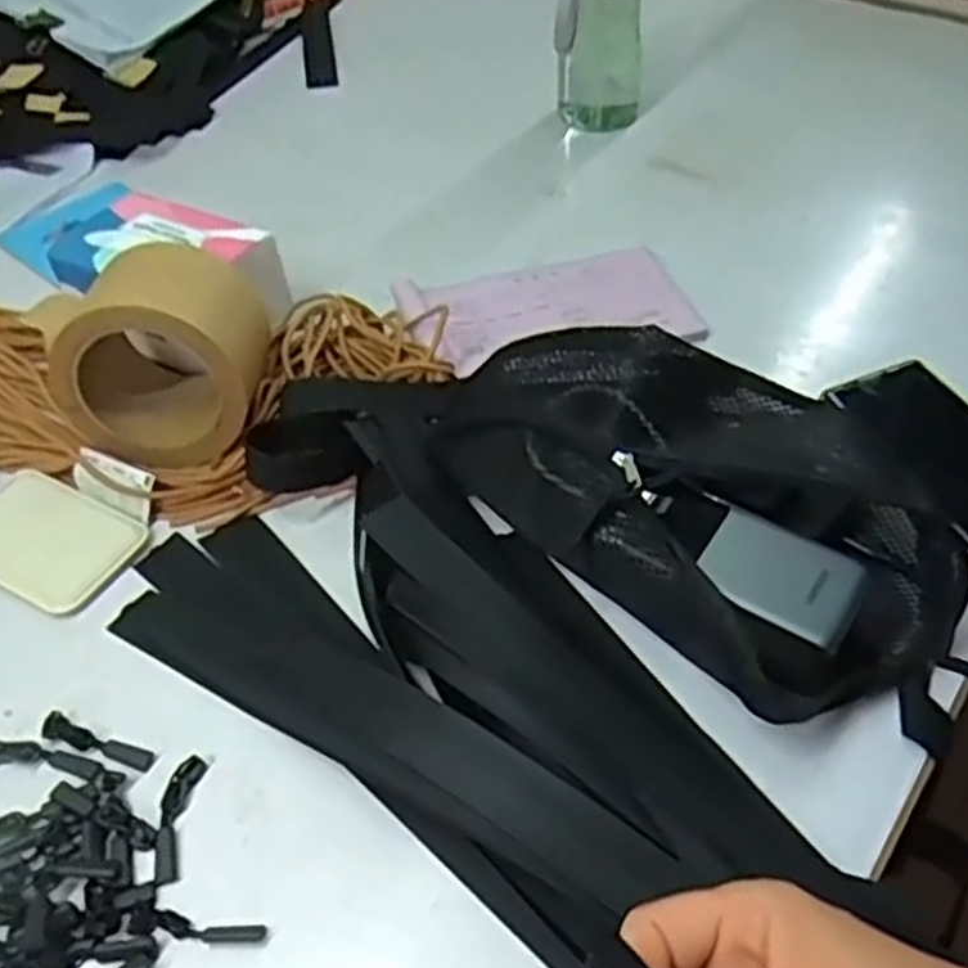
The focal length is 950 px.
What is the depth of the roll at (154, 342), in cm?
54.8
